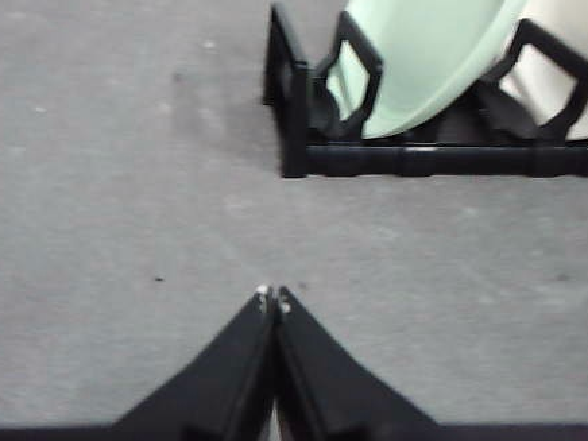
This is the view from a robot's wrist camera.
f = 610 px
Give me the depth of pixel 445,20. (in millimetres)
It's about 401 millimeters away.
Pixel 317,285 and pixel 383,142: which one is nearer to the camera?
Pixel 317,285 is the nearer one.
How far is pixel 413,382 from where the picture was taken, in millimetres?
I'd estimate 274 millimeters.
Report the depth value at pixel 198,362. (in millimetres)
Depth: 97 millimeters.
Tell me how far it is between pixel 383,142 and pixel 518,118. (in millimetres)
Best guess: 115 millimeters.
